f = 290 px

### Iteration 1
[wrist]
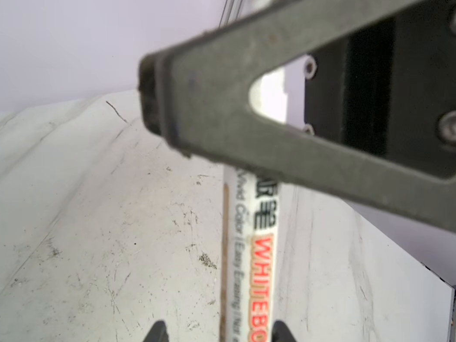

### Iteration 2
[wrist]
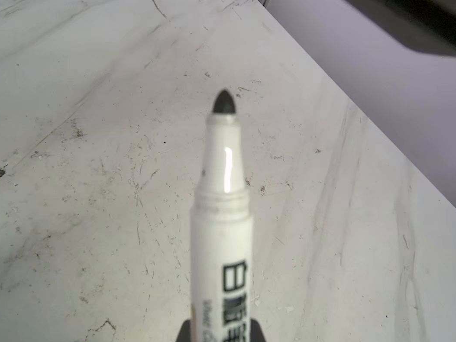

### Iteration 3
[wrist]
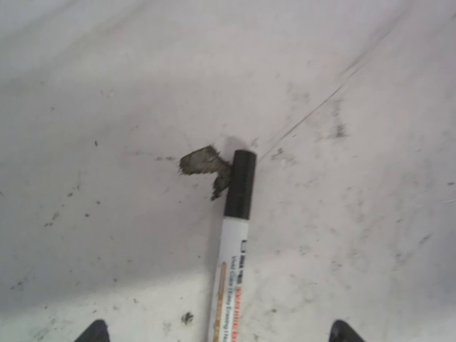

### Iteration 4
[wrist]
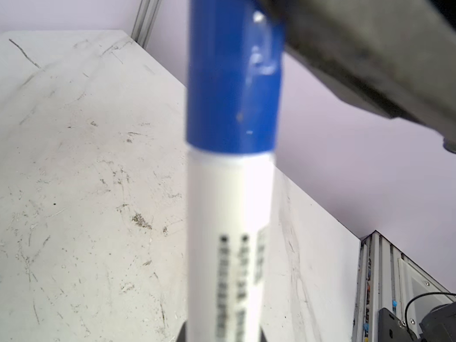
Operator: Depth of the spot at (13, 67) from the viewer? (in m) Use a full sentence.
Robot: The distance from the camera to the spot at (13, 67) comes out to 0.428m.
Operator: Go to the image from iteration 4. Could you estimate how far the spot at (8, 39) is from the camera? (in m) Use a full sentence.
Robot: The spot at (8, 39) lies at roughly 0.460m from the camera.
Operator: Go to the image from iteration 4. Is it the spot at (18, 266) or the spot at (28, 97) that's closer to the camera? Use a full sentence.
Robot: Weighing the spot at (18, 266) against the spot at (28, 97) for camera distance, the nearer is the spot at (18, 266).
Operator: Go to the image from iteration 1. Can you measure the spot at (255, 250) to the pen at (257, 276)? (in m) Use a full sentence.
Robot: The straight-line distance between the spot at (255, 250) and the pen at (257, 276) is 0.007m.
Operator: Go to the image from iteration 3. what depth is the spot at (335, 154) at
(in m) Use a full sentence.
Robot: The range from the camera to the spot at (335, 154) is 0.184m.
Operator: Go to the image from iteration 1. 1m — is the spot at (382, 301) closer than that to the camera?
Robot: Yes.
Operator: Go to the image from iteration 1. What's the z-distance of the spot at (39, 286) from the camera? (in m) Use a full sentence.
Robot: Looking through the camera, the spot at (39, 286) is about 0.308m away.
